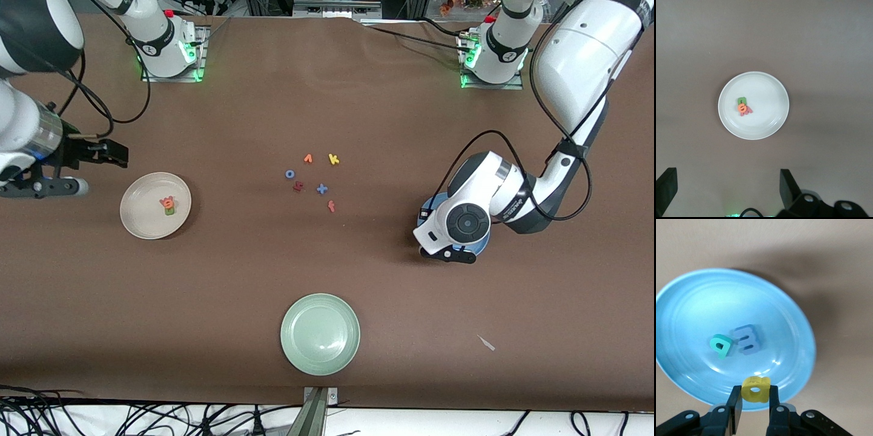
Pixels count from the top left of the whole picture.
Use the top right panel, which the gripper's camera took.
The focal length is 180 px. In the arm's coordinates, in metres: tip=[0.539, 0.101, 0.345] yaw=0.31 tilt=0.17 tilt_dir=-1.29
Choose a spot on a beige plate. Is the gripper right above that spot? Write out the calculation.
Beige plate: pixel (770, 90)
Spot straight below the gripper: (737, 95)
Error right in the image: about 0.093 m
Error up in the image: about 0.012 m
Image right, in the arm's axes = (cos(yaw), sin(yaw)) = (cos(0.31), sin(0.31)) = (0.952, 0.305)
Image up, in the arm's axes = (-sin(yaw), cos(yaw)) = (-0.305, 0.952)
Move = error right * image right + error up * image up = 0.093 * (0.952, 0.305) + 0.012 * (-0.305, 0.952) = (0.085, 0.040) m
Goal = tip + move = (0.539, 0.101) + (0.085, 0.040) = (0.624, 0.141) m
Distance to move = sqrt(0.085^2 + 0.040^2) = 0.094 m
Lined up (within 0.02 m)? 0.094 >= 0.02, so no
